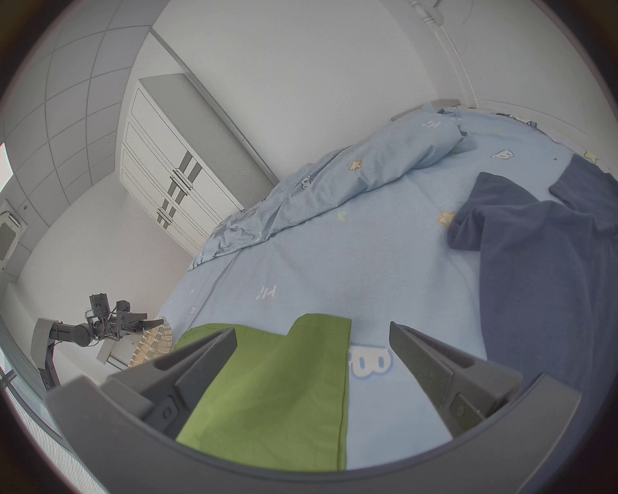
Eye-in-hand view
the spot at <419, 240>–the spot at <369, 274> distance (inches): 3.2
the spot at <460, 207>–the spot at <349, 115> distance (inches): 49.0
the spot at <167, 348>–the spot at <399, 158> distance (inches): 31.7
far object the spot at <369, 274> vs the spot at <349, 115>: spot at <349, 115>
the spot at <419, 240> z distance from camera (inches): 7.8
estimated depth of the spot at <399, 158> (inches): 12.4
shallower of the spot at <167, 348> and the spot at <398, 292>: spot at <398, 292>
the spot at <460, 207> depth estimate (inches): 7.2
